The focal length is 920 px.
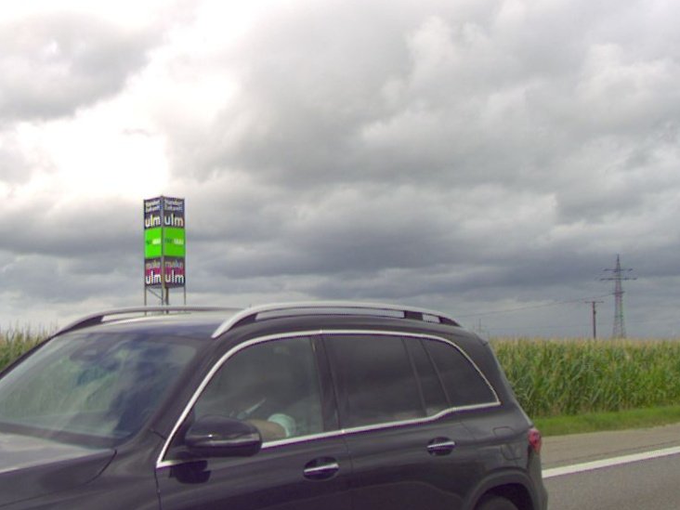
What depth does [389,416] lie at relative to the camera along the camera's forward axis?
4494 mm

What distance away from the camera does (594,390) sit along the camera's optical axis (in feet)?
92.4

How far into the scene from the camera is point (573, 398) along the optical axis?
1060 inches

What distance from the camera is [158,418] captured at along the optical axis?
523cm

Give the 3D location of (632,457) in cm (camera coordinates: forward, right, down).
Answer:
(1281, 369, 256)

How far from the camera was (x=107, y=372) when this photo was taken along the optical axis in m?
4.93

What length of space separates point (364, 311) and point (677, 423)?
16247 mm

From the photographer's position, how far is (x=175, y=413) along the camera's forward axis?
5.28 m

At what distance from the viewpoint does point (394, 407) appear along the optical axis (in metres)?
4.50

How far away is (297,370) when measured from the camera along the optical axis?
4.03 meters

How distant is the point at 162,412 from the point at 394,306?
143cm

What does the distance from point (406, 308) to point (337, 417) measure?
4.91ft

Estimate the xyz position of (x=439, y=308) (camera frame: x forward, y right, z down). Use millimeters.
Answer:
(5260, 520, 295)

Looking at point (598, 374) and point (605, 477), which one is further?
point (598, 374)

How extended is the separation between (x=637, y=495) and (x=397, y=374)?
19.5 ft

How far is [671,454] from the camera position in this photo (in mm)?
13346

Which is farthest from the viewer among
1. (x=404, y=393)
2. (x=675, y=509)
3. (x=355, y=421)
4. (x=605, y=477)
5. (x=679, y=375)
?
(x=679, y=375)

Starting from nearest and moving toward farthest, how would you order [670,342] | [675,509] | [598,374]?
[675,509], [598,374], [670,342]

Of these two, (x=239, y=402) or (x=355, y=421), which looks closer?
(x=355, y=421)

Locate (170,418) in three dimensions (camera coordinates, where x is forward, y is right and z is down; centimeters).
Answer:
(528, -99, 92)

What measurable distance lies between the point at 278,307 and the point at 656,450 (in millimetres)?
9541

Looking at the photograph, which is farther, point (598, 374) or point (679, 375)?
point (679, 375)

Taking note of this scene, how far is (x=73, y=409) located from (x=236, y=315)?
1.20 m
